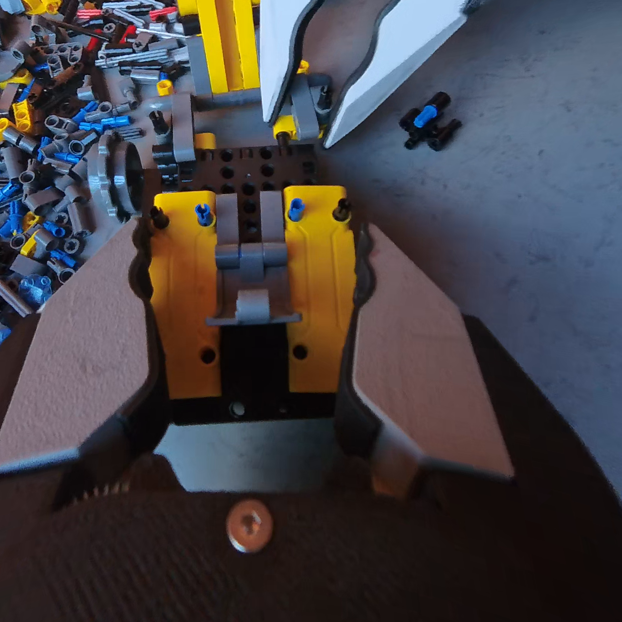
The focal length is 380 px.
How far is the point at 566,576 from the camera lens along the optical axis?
0.060 metres

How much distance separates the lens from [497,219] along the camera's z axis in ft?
0.570

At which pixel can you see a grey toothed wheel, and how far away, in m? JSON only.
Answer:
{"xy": [116, 181], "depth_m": 0.136}

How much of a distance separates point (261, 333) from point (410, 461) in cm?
6.7

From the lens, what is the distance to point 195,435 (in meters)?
0.152

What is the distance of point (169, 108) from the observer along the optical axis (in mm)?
145

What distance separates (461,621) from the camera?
0.167ft

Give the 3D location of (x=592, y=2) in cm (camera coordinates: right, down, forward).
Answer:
(14.1, -16.0, 19.8)

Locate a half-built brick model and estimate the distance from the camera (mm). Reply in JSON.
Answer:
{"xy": [252, 334], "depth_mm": 126}

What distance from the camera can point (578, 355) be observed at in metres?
0.164

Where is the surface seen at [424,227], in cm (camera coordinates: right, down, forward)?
(4.7, -3.9, 17.2)

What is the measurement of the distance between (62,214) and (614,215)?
242 mm

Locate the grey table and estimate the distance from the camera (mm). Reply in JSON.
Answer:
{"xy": [539, 245], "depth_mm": 172}

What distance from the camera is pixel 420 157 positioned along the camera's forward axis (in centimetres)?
17.8

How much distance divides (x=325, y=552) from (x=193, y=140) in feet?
0.446

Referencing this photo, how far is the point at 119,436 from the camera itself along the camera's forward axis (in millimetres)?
65

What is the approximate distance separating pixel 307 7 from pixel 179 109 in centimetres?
6.0
